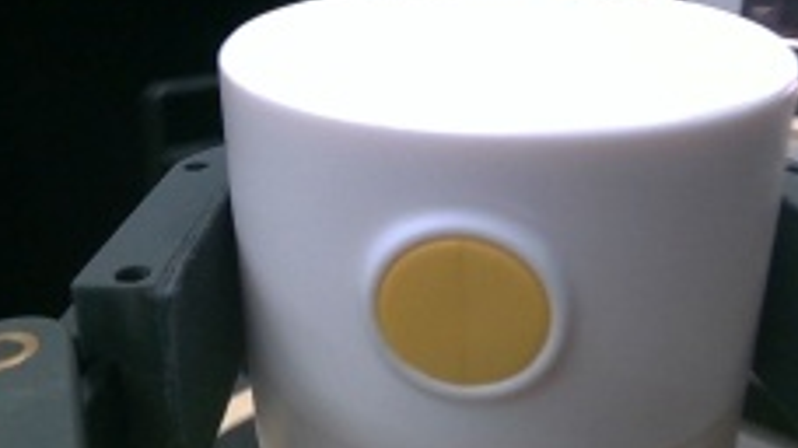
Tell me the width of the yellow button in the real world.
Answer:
1.6 cm
